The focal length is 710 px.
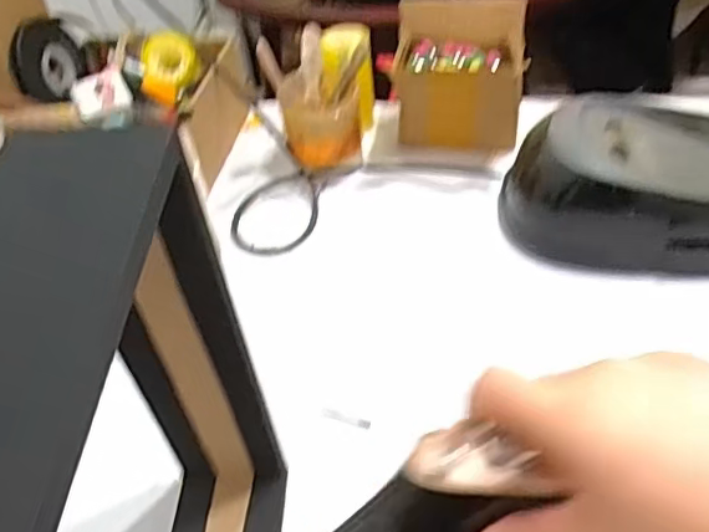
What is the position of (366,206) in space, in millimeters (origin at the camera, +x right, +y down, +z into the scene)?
(12, -58, 695)

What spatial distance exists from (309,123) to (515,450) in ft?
1.578

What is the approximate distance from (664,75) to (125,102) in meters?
1.167

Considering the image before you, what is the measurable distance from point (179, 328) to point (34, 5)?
511 millimetres

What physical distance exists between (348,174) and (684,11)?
58.22 inches

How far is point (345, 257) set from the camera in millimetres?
662

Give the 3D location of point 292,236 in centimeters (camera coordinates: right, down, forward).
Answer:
(-6.0, -2.8, 68.5)

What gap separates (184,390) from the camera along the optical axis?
0.426 m

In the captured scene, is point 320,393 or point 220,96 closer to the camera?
point 320,393

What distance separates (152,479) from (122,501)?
26mm

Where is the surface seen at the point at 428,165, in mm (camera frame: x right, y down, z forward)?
(76, -103, 724)

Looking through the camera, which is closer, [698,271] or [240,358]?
[240,358]

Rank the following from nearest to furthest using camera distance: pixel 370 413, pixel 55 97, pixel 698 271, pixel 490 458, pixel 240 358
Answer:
pixel 490 458, pixel 240 358, pixel 370 413, pixel 698 271, pixel 55 97

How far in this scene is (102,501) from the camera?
0.490 metres

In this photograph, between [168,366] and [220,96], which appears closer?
[168,366]

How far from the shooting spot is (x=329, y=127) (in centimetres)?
70.4

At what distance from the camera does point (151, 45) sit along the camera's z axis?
0.727 meters

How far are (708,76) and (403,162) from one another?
1414 millimetres

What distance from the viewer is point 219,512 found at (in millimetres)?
483

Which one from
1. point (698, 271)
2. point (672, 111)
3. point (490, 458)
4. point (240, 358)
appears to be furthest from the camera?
point (672, 111)

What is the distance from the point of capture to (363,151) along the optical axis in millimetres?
765

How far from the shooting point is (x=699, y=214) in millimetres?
631

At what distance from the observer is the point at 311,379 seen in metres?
0.560
